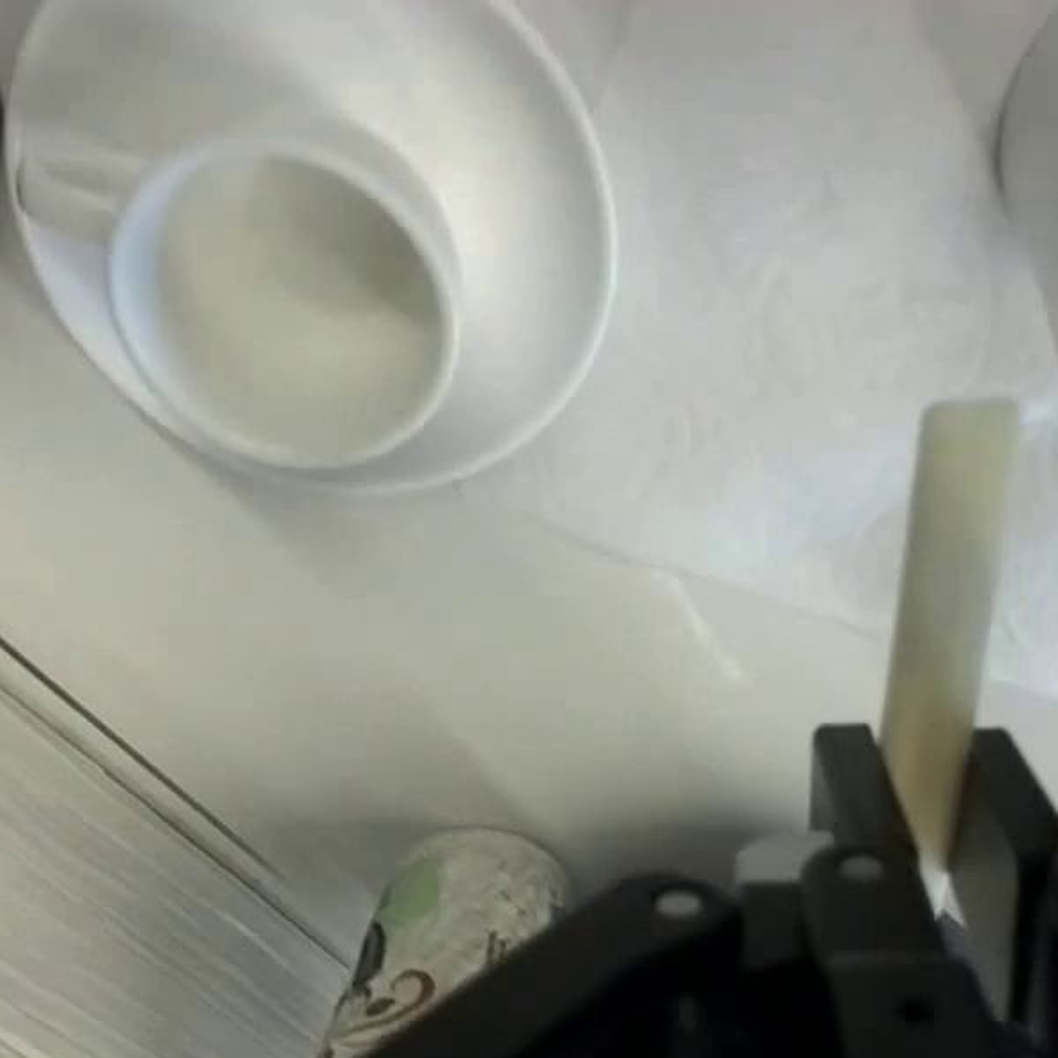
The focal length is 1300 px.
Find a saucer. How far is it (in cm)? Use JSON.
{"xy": [493, 130], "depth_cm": 25.9}
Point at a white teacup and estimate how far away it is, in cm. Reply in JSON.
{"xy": [273, 233], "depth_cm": 23.5}
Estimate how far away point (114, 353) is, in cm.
27.2
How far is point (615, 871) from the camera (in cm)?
42.3
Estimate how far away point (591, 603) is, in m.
0.35
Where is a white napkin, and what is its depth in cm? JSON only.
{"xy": [824, 277], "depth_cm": 29.2}
